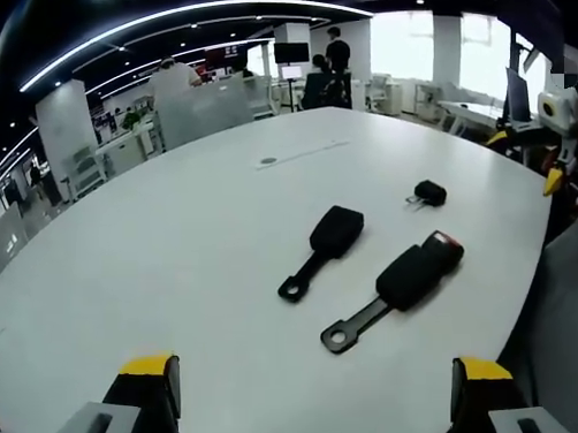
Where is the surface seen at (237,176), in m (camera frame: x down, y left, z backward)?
(-0.094, 0.120, -0.559)

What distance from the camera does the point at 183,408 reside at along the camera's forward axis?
0.530 feet

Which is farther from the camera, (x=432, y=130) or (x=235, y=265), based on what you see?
(x=432, y=130)

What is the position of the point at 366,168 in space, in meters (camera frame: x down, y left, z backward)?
(-0.108, -0.169, -0.515)

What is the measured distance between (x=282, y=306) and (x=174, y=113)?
1.065 meters

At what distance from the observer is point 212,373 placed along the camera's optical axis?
0.193 metres

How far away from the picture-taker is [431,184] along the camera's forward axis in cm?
38.3

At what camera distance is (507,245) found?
0.870ft

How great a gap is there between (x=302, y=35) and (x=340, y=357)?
5621mm

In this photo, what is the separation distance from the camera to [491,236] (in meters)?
0.288

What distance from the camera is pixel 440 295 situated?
0.228 m

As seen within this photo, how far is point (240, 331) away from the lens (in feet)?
0.763

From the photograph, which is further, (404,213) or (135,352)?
(404,213)

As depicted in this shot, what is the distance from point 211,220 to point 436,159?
556 millimetres

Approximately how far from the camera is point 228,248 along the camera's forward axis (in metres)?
0.349

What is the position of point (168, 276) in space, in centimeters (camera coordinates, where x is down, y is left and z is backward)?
(8.2, 17.5, -31.4)

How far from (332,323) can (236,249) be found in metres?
0.177

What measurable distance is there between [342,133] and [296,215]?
493 millimetres

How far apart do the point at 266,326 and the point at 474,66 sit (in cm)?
475.2

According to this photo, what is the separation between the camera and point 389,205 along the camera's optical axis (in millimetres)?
387

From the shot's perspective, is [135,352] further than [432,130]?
No

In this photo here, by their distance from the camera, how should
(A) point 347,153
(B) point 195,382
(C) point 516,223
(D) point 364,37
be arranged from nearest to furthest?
(B) point 195,382, (C) point 516,223, (A) point 347,153, (D) point 364,37

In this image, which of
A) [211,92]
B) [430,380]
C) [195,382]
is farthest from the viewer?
[211,92]
